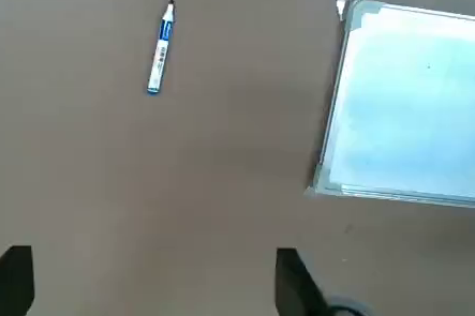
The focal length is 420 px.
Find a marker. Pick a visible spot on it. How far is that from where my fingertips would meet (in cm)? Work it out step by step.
Where the fingertips would meet: at (156, 254), depth ≈ 15.6 cm
Marker: at (168, 17), depth ≈ 58.8 cm
Ahead = object depth - fingertip depth = 58.8 - 15.6 = 43.2 cm
Right of the fingertips ≈ -0.6 cm
Down from the fingertips ≈ -19.5 cm
Total distance = √(ahead² + right² + down²) = √(43.2² + (-0.6)² + (-19.5)²) = 47.4 cm
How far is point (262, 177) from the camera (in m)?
0.650
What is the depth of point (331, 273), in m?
0.690
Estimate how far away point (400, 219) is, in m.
0.675
